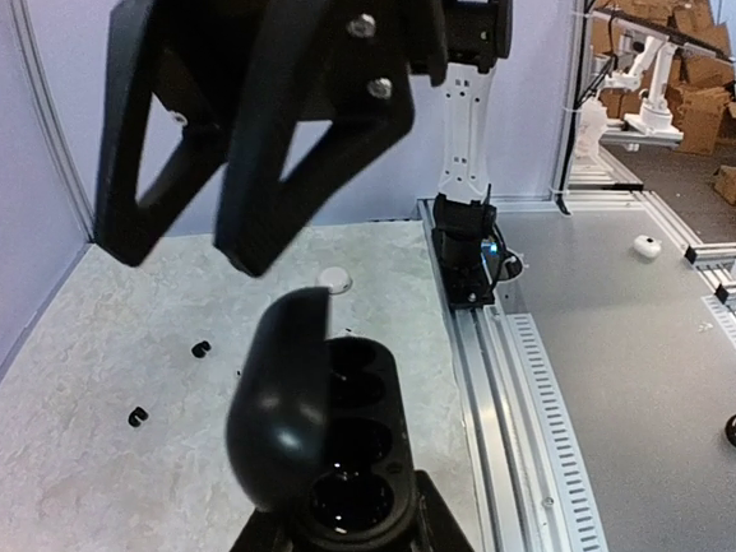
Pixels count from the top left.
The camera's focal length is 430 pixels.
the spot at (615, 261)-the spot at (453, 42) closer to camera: spot at (453, 42)
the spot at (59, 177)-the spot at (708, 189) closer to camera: spot at (59, 177)
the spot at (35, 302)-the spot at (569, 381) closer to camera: spot at (569, 381)
